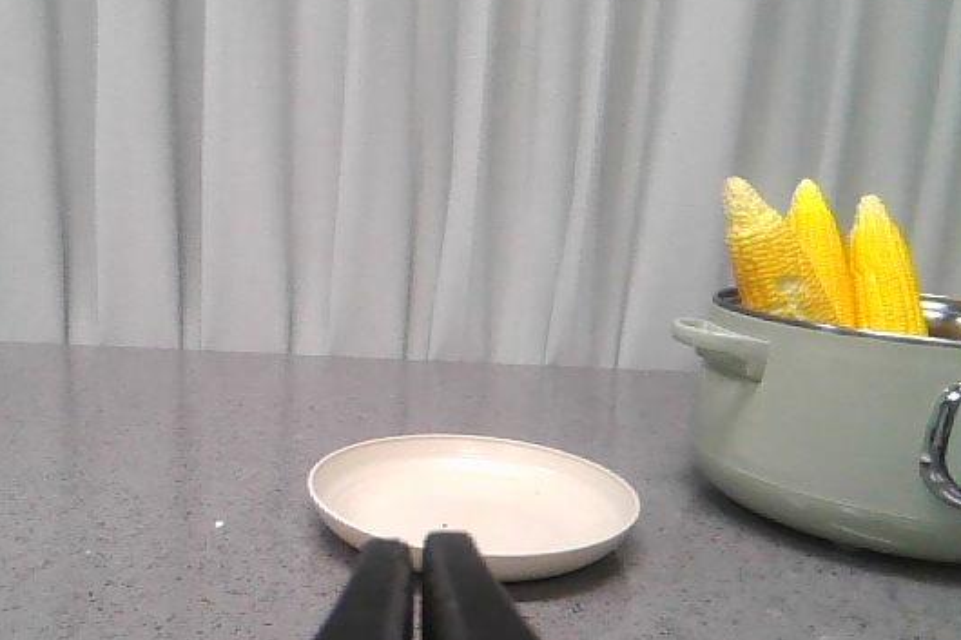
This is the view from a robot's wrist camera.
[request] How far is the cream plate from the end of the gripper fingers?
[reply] ~44.8 centimetres.
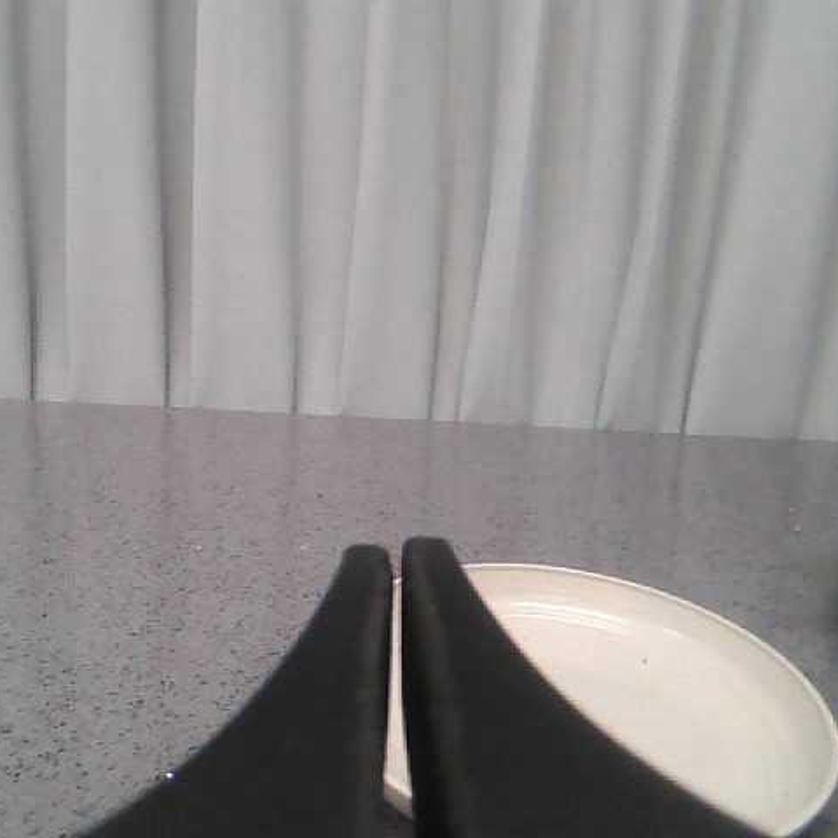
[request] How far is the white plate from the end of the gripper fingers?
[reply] ~30.0 centimetres.
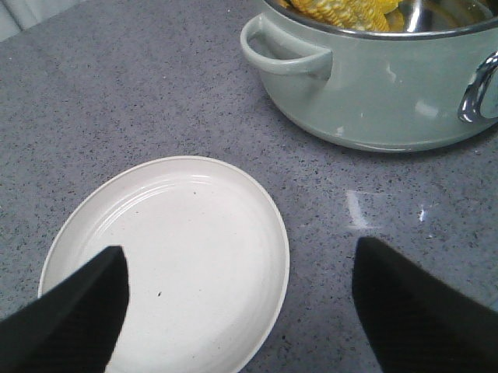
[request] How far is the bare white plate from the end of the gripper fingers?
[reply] ~22.6 centimetres.
